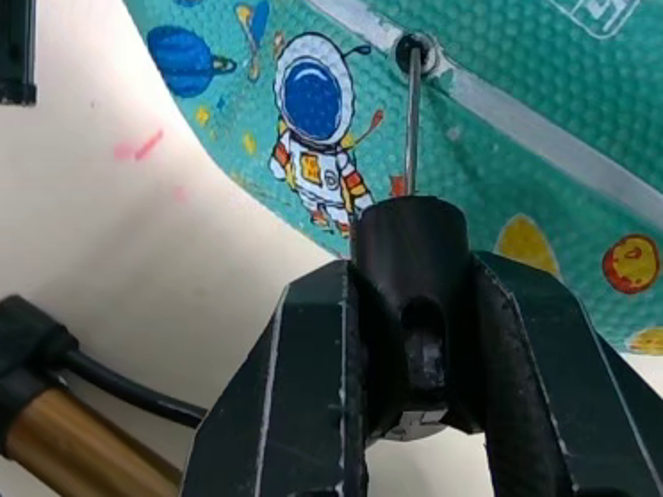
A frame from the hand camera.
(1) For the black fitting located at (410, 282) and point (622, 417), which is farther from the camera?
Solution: The black fitting located at (410, 282)
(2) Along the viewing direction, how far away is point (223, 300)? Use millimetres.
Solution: ~250mm
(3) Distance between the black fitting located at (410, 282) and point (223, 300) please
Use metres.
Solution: ~0.168m
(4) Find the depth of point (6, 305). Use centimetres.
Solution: ~26.9cm
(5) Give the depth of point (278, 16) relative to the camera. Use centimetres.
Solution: ~13.7cm
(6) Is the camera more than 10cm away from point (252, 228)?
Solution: Yes
